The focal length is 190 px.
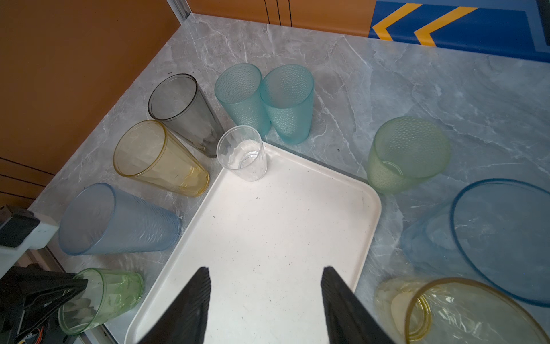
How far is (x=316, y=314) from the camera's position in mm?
261

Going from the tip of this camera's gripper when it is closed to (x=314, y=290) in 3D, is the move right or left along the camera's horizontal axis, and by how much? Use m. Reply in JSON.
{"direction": "right", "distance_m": 0.066}

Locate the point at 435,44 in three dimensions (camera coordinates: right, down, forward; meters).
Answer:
(0.350, -0.237, 0.402)

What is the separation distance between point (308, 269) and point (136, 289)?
280mm

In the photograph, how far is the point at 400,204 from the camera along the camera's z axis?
290 millimetres

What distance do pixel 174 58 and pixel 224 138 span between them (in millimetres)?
411

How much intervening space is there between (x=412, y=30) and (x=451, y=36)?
2.70 inches

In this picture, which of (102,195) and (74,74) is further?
(74,74)

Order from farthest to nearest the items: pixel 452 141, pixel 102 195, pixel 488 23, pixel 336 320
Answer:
pixel 488 23, pixel 452 141, pixel 102 195, pixel 336 320

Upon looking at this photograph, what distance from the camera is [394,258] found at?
26.6cm

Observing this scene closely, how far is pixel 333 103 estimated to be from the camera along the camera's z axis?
386 millimetres

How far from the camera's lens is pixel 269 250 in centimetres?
30.7

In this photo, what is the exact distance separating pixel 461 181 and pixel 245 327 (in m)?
0.37

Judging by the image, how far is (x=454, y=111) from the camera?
0.33 m

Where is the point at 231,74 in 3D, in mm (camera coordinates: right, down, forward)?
(-61, -142, 322)

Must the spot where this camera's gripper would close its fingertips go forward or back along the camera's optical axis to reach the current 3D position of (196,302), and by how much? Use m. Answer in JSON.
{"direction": "back", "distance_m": 0.017}

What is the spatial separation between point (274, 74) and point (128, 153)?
241 millimetres

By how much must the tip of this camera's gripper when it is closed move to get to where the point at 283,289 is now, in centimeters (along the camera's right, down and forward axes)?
(2.3, 11.8, 18.7)

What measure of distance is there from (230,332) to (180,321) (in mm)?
276

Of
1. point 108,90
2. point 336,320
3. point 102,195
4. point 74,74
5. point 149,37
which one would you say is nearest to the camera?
point 336,320

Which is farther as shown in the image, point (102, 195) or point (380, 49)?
point (380, 49)

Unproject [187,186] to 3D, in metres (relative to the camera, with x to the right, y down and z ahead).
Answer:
(-0.136, 0.032, 0.326)

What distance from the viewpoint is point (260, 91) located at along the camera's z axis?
28.5 cm

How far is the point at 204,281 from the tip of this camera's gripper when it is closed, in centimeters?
2.9

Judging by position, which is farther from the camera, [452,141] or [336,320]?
[452,141]

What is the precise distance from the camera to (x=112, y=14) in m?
0.53

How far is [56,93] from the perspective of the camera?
47.6 cm
